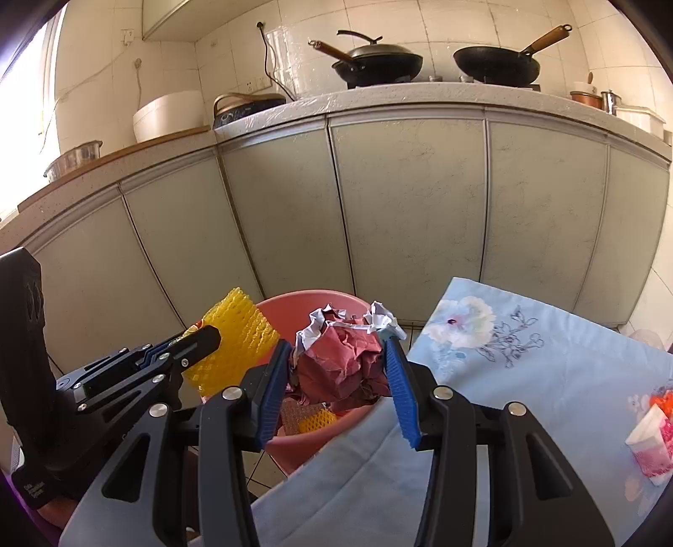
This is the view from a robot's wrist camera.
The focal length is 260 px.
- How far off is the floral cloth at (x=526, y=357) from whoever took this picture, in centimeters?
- 20.6 centimeters
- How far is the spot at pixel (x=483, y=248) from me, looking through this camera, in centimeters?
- 62.9 centimeters
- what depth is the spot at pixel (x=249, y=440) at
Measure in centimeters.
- 6.1 centimeters
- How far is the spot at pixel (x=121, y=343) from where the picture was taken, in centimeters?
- 43.4 centimeters
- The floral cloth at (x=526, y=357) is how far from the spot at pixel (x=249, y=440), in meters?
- 0.266 meters
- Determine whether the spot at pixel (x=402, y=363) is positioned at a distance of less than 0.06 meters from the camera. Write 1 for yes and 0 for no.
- 0
